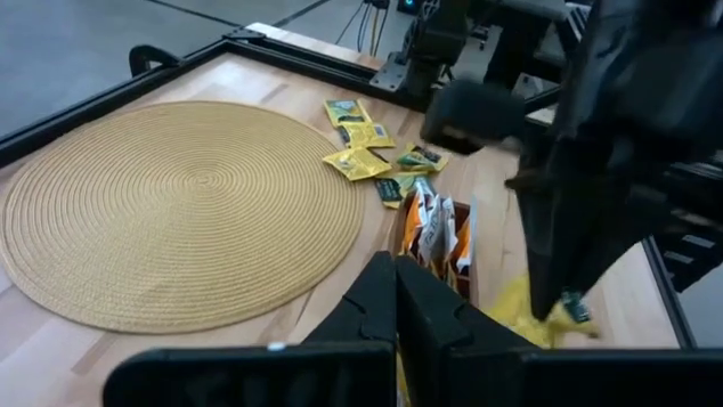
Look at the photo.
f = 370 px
> Which is more close to camera, point [634, 227] or point [668, 81]?
Looks like point [668, 81].
> Depth to point [63, 53], please.
About 229.6 centimetres from the camera.
> Does point [177, 250] fall at a range of less than 15 centimetres from the camera? True or false?
false
> Distance between point [634, 227] and point [543, 95] please
I get 46.7 centimetres.
> Distance of point [440, 377] from the lens?
6.3 centimetres or so.
> Check whether point [510, 73] lies at a greater depth than point [543, 95]. True or false?
true
> What's the straight distance from point [668, 81] over to point [177, 250]?
They're about 37.4 centimetres apart.
